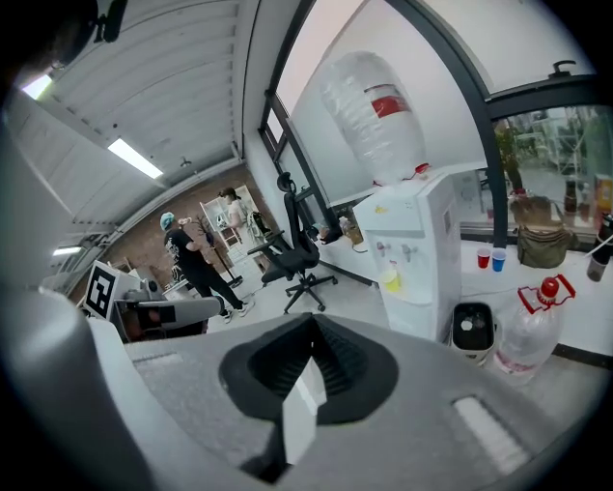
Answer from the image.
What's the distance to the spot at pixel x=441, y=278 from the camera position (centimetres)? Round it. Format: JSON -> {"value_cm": 37}
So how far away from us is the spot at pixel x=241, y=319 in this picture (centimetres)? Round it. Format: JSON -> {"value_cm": 174}
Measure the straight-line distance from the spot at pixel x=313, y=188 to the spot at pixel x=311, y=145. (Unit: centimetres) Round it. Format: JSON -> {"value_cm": 54}
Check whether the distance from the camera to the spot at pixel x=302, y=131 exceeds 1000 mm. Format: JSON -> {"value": true}
